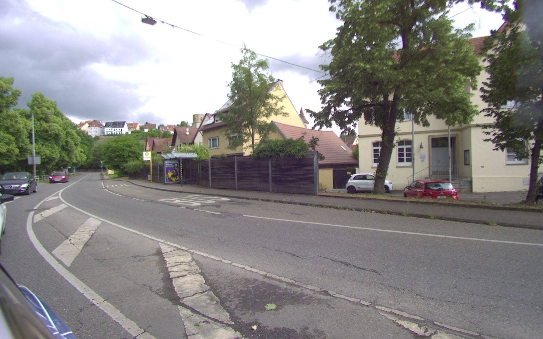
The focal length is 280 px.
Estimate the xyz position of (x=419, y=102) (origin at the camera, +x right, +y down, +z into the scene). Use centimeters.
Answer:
(753, -318, 1398)

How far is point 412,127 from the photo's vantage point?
23245mm

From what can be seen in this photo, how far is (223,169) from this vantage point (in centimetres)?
1856

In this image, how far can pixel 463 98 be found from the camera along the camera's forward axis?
12565 mm

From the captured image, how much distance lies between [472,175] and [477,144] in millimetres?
2118

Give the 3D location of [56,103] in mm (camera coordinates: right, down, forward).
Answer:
(-44339, -13225, 59268)

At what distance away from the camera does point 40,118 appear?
161 feet

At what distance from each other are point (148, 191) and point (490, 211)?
21.1 m

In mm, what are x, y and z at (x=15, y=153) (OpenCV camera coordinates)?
(-30223, -1768, 33901)

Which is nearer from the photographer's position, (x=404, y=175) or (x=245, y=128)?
(x=245, y=128)

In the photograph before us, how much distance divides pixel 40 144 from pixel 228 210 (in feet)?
174

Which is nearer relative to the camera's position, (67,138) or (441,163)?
(441,163)

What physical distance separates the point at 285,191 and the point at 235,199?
8.57 ft

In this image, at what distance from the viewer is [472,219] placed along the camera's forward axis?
731cm

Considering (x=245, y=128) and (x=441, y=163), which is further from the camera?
(x=441, y=163)

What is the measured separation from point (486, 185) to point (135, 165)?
4061 centimetres

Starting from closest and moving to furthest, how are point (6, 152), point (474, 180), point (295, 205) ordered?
point (295, 205) → point (474, 180) → point (6, 152)

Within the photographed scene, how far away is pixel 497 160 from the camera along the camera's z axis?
1913 centimetres

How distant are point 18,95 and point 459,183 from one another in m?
48.4

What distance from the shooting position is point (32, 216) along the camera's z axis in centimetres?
994

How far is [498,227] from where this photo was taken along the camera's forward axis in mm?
6652

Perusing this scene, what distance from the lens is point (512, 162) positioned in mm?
18969

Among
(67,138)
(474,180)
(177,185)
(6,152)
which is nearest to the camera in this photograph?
(474,180)
